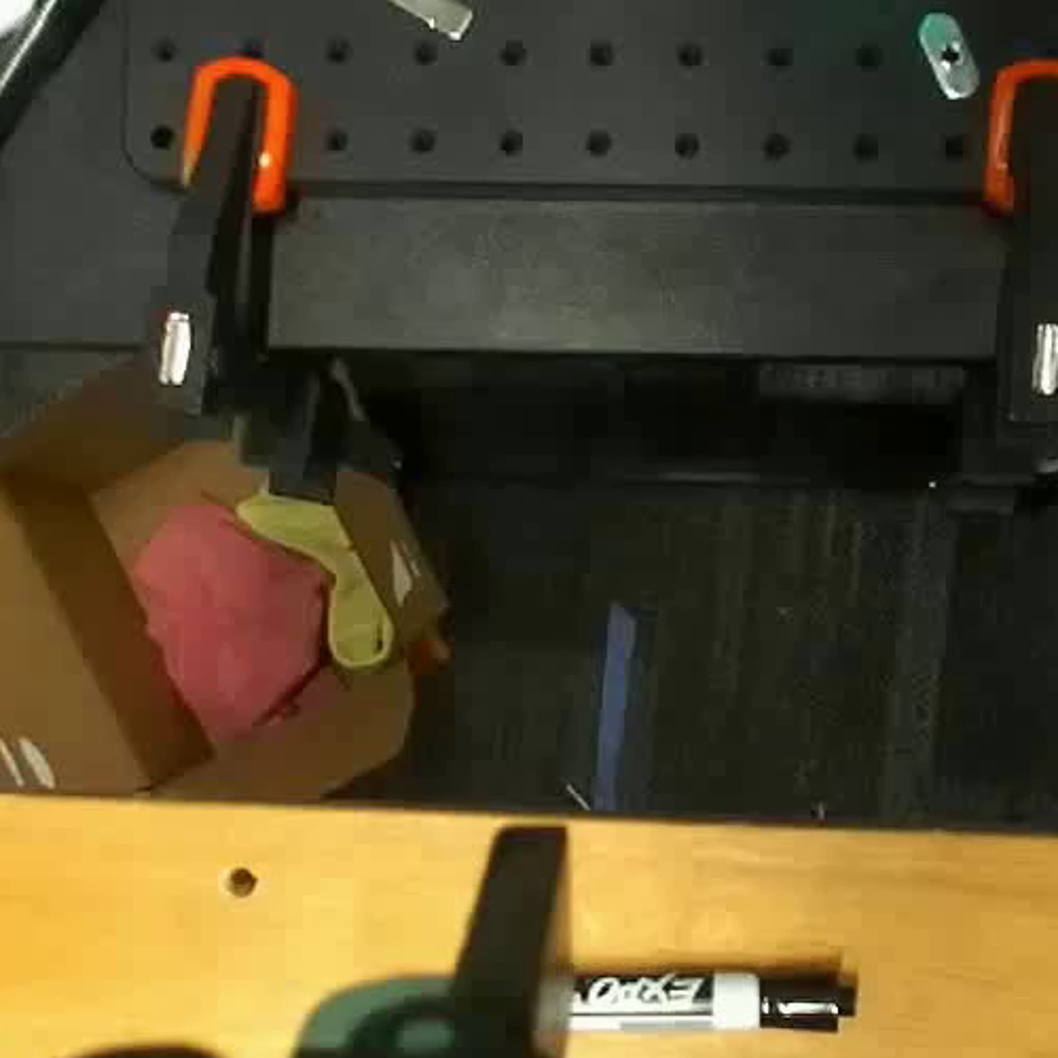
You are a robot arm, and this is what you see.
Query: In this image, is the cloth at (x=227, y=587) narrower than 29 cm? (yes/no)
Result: Yes
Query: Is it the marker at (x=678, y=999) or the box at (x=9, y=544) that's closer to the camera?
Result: The marker
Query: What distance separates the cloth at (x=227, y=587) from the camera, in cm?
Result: 121.8 cm
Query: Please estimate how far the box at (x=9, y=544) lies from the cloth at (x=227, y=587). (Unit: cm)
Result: 17.0 cm
